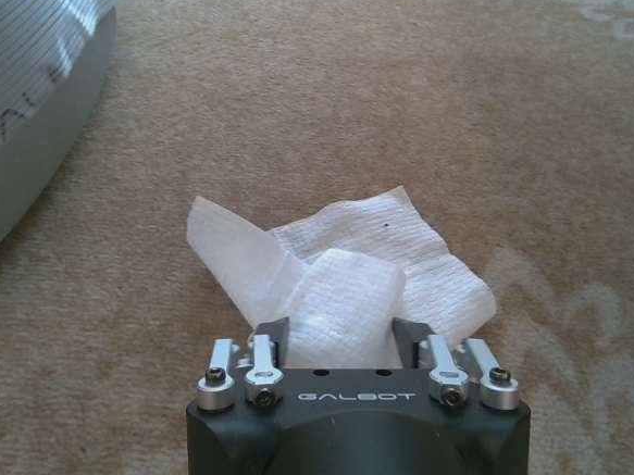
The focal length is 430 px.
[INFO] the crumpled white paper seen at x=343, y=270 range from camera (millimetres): 231
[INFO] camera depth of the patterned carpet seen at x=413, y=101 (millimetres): 366
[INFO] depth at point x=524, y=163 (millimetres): 325
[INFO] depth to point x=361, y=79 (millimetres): 382
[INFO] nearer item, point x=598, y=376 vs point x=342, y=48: point x=598, y=376
